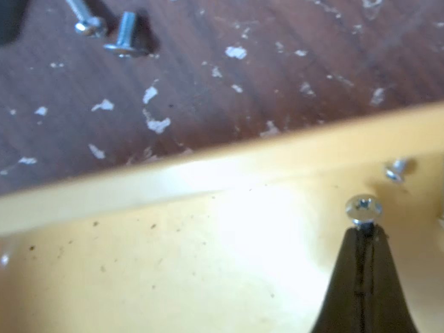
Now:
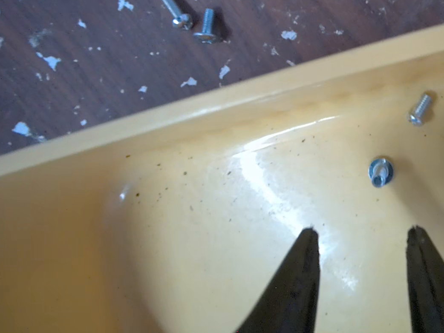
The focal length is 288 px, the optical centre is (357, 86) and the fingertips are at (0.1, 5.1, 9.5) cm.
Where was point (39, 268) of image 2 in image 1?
out of view
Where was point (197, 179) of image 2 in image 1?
[111, 232]
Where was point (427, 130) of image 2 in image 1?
[408, 185]
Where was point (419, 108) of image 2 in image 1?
[400, 162]
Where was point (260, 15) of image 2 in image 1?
[198, 24]
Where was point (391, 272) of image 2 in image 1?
out of view
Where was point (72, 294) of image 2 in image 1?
out of view
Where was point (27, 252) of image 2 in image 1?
out of view
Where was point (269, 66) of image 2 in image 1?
[209, 91]
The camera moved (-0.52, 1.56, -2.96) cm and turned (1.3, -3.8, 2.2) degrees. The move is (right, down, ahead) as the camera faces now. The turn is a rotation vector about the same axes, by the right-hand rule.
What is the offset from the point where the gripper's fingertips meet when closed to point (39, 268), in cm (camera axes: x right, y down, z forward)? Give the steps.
In image 1: out of view, so can't triangulate
Estimated depth ≈ 12.9 cm
Right of the camera ≈ -14.3 cm
Down from the camera ≈ 7.6 cm
From the fingertips = (right, down, depth) − fingertips = (-14.3, 7.6, 12.9) − (0.1, 5.1, 9.5) = (-14.4, 2.5, 3.4) cm
Between the fingers? no
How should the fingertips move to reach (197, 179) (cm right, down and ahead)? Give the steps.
In image 1: (111, 232)
Lens distortion: small
Corrected for the turn = (111, 232) rotated by (-1.3, 3.8, -2.2) degrees = (145, 241)
Disparity in y = 241 − 179 = 62 px
Pixels from centre = 241 − 86 = 155 px
Depth = (focal length × move down − pixels from centre × move ahead) ÷ disparity = (288 × 1.56 − 155 × (-2.96)) ÷ 62 = (449.28 − (-458.8)) ÷ 62 = 908.08 ÷ 62 = 14.6 cm
Right of the camera ≈ -8.1 cm
Down from the camera ≈ 4.4 cm
From the fingertips = (right, down, depth) − fingertips = (-8.1, 4.4, 14.6) − (0.1, 5.1, 9.5) = (-8.2, -0.7, 5.1) cm
Between the fingers? no
